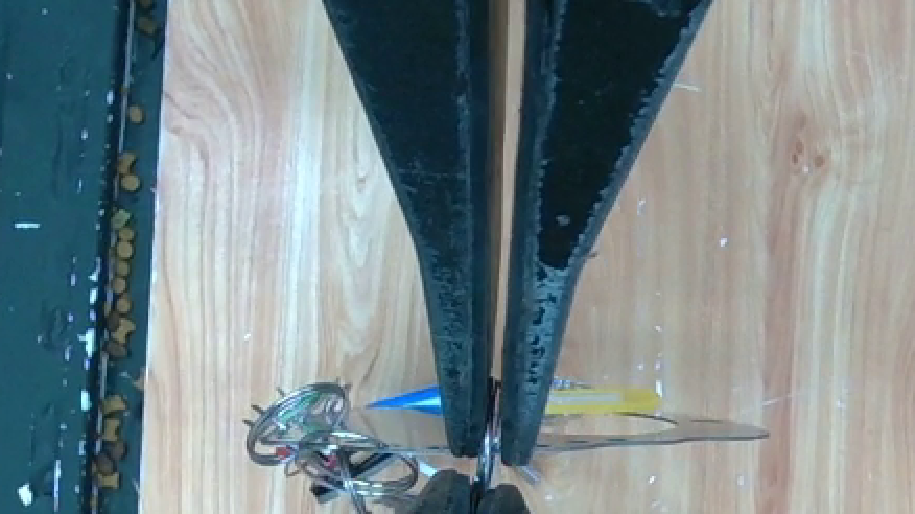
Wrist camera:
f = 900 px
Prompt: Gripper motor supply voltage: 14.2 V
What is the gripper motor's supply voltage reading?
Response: The gripper motor supply voltage reads 14.2 V.

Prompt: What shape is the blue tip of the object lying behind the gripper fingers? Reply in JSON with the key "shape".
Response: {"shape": "pointed"}

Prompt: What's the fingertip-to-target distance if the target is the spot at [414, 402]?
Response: about 22.3 cm

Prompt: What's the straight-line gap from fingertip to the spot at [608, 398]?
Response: about 23.9 cm

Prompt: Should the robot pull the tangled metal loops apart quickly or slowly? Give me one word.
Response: Slowly

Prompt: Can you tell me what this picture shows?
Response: Two dark gripper fingers reach down over a light wood-grain surface towards a tangle of shiny metal rings or wire, a yellow item with a blue pointed tip and a thin flat see-through piece, with small brown pellets lying along a dark green edge at the left.

